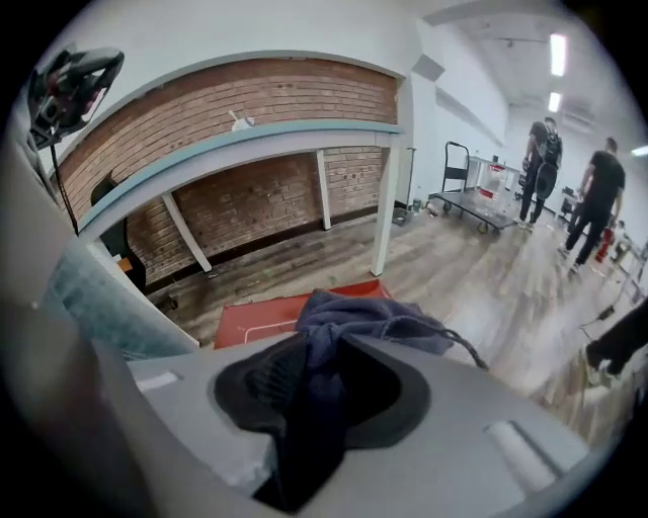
| the spot at pixel (286, 167) z-depth | 104 cm |
| range to the spot at pixel (289, 275) | 99 cm |
| depth to the spot at pixel (251, 133) | 28 cm |
| camera range to the spot at pixel (410, 206) | 152 cm |
